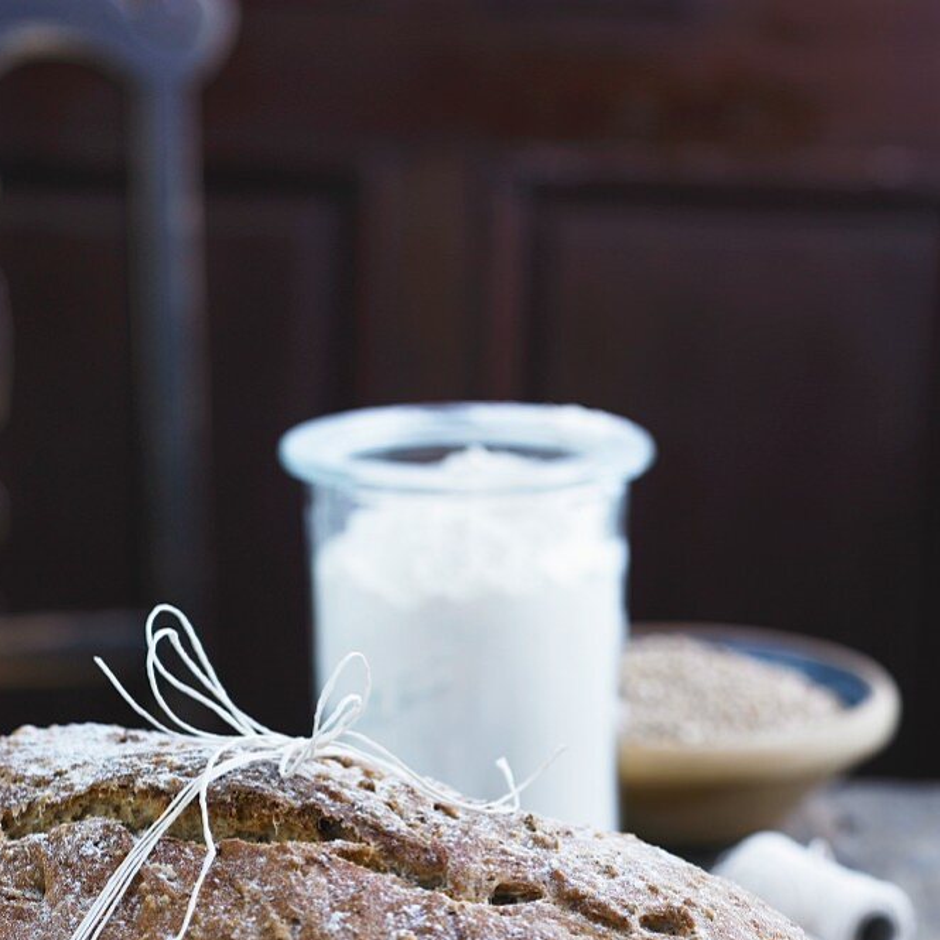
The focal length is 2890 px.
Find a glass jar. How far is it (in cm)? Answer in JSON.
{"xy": [479, 585], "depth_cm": 91.0}
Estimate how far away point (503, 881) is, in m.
0.704
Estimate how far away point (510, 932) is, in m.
0.687
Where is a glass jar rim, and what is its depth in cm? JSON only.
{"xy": [468, 426], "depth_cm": 97.3}
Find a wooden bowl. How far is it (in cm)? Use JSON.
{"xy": [762, 758], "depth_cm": 99.0}
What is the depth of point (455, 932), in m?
0.684
